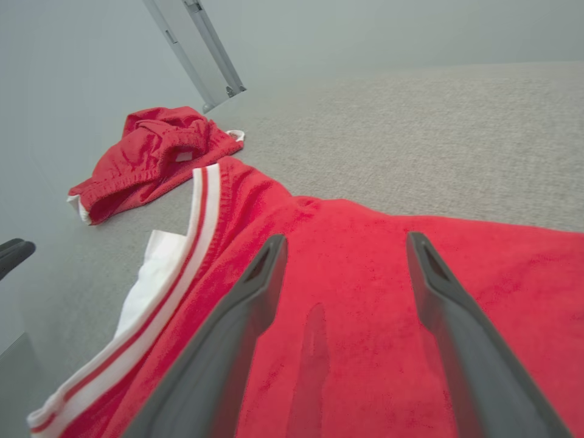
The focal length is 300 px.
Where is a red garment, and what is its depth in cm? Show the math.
Location: (174, 142)
Endpoints: (68, 200), (206, 119)
Apparent span = √((206 − 68)² + (200 − 119)²) = 160 px
Real span ≈ 17.6 cm
Depth = focal length × real span ÷ apparent span = 300 × 17.6 ÷ 160 = 33.0 cm
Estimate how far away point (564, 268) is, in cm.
13.3
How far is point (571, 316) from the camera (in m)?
0.119
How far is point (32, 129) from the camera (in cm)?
61.8
